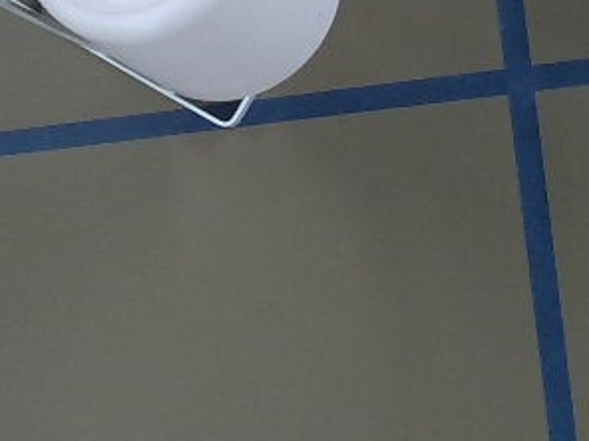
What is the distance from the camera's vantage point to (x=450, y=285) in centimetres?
36.5

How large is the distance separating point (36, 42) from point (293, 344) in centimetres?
16.0

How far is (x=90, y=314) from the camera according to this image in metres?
0.373

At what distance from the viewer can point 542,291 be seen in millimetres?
364

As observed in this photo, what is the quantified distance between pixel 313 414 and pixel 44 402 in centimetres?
10.9

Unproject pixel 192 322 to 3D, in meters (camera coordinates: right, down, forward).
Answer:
(-0.041, 0.041, 0.371)

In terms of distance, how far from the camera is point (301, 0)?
0.800 feet

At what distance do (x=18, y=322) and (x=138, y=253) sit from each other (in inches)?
2.27

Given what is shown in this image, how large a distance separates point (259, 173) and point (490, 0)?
111 mm

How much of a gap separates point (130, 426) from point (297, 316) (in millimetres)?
81

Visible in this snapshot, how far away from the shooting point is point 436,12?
0.358 metres

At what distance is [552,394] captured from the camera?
36.6 cm

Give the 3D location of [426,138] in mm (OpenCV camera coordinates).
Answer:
(51, -32, 362)

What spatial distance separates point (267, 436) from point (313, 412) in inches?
0.81

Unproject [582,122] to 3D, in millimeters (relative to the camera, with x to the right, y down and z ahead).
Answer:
(109, -38, 358)

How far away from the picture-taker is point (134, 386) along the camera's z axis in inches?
14.74

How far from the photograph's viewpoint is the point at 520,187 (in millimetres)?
361

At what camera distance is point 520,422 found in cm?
36.7
